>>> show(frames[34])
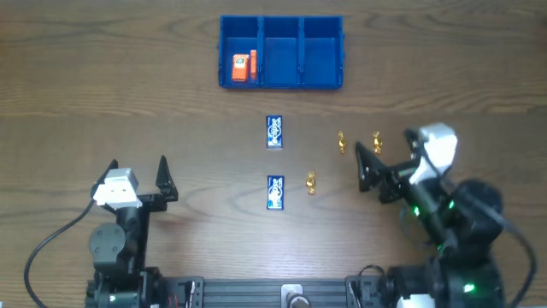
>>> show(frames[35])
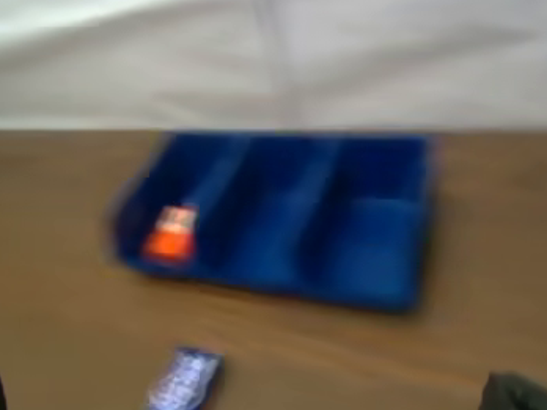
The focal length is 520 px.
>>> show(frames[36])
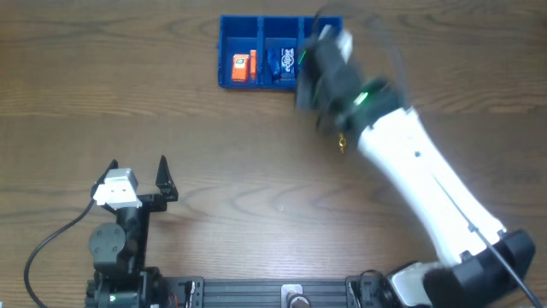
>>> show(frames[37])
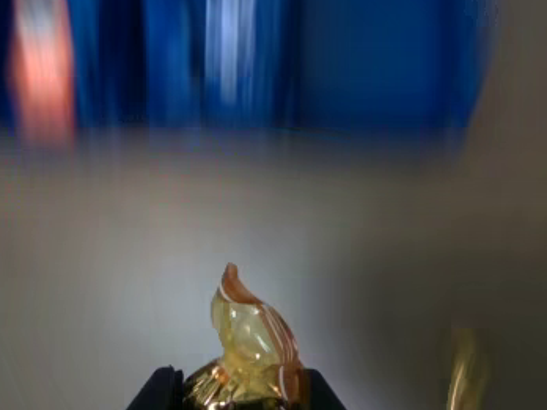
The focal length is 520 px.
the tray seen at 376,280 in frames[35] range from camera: 470 millimeters
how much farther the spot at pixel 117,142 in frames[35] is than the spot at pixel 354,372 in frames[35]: 356 millimeters
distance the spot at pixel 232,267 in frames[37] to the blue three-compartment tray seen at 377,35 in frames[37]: 175 millimeters
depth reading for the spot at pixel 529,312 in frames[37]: 299 millimeters
